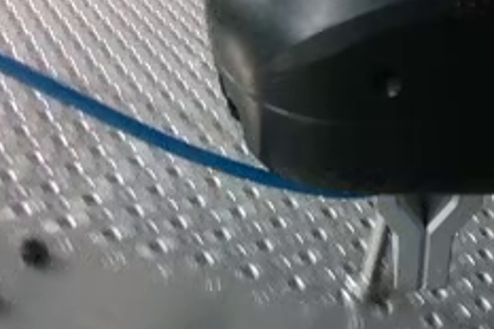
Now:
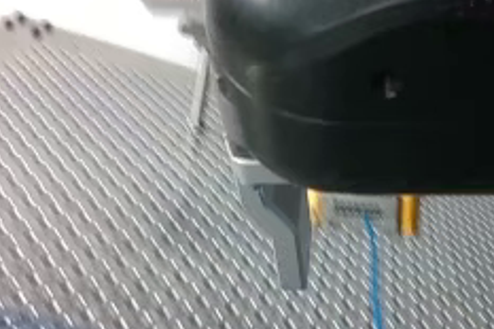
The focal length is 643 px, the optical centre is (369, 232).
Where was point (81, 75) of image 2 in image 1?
out of view
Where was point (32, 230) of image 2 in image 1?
[149, 21]
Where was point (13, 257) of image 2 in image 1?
[132, 35]
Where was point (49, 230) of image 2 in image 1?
[164, 23]
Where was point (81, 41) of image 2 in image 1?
out of view
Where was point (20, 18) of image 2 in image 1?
out of view
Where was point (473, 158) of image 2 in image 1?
on the gripper
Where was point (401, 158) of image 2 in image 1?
on the gripper
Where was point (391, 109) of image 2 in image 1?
on the gripper
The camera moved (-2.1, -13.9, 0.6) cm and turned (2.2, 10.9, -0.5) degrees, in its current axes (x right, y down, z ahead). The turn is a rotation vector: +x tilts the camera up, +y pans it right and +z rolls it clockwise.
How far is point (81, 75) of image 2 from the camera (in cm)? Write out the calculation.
Match in image 1: out of view, so can't triangulate
Depth ≈ 67.6 cm
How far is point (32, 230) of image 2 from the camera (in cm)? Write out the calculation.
Match in image 1: (149, 21)
Lens distortion: small
With the camera's turn undone = (149, 21) rotated by (-2.2, -10.9, 0.5) degrees = (7, 28)
Shift in y = 28 - 230 = -202 px
Pixels from centre = 28 - 232 = -204 px
Depth = (focal length × move down - pixels from centre × move ahead) / shift = (643 × (-13.9) - (-204) × 0.6) / (-202) = (-8937.7 - (-122.4)) / (-202) = -8815.3 / (-202) = 43.6 cm
